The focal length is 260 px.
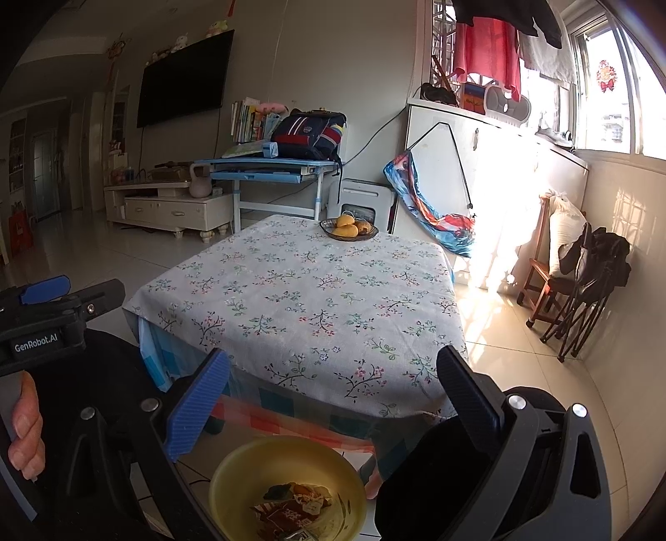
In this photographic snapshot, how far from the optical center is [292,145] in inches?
43.31

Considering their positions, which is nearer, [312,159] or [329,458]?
[329,458]

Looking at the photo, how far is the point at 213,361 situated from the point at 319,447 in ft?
1.077

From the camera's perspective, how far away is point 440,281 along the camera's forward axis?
45.4 centimetres

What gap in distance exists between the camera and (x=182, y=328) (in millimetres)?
306

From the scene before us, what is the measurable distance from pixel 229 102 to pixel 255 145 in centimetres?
67.0

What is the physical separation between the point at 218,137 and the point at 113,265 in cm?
121.6

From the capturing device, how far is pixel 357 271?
1.533 feet

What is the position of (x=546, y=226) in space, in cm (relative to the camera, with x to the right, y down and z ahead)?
(121.6, -30.0, 106.0)

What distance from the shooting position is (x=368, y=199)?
52.85 inches

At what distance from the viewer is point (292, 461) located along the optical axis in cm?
35.8

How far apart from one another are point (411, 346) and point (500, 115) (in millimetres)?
1703

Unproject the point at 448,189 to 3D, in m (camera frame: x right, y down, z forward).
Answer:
(0.601, -0.471, 1.185)

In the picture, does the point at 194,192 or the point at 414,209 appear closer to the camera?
the point at 414,209

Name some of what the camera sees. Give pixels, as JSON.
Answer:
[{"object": "wrappers", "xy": [291, 504]}]

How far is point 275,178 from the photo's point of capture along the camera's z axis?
117.5 cm

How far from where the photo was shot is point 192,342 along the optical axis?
0.994ft

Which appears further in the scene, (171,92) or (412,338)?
(171,92)
